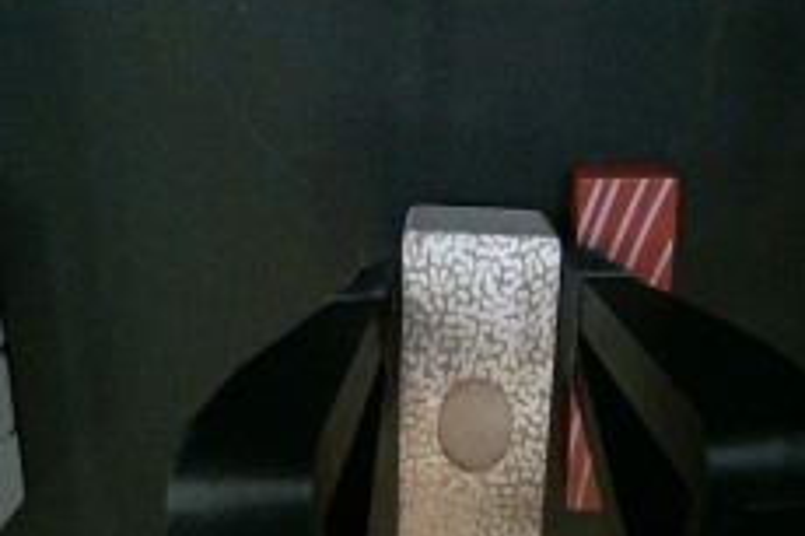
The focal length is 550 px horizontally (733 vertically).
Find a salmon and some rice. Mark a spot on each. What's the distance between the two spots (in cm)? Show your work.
Salmon: pixel (635, 229), depth ≈ 13.2 cm
Rice: pixel (488, 425), depth ≈ 13.0 cm
Gap across the image ≈ 5.0 cm
Depth gap = 13.2 - 13.0 = 0.2 cm
Straight-line distance = √(gap across the image² + depth gap²) = √(5.0² + 0.2²) = 5.0 cm
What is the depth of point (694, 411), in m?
0.074
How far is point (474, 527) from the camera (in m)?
0.133
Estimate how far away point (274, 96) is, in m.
0.147
